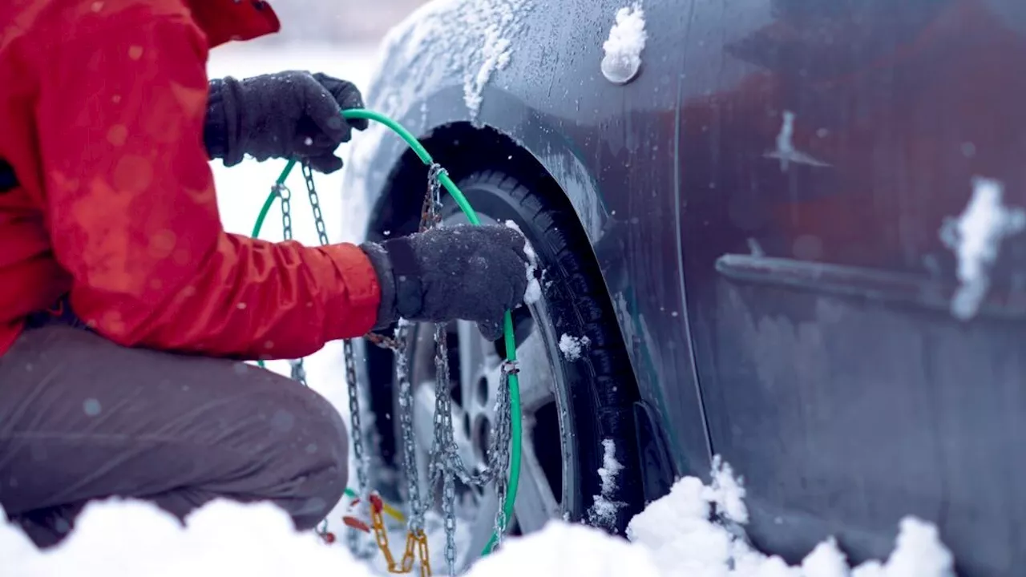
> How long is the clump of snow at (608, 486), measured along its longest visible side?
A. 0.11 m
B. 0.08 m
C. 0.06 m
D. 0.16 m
A
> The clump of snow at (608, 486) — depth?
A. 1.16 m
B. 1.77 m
B
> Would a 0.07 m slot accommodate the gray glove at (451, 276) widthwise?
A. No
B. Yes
A
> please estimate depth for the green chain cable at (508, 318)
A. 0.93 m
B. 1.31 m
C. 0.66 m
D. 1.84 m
D
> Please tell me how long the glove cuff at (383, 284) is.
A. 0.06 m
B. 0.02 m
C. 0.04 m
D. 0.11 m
D
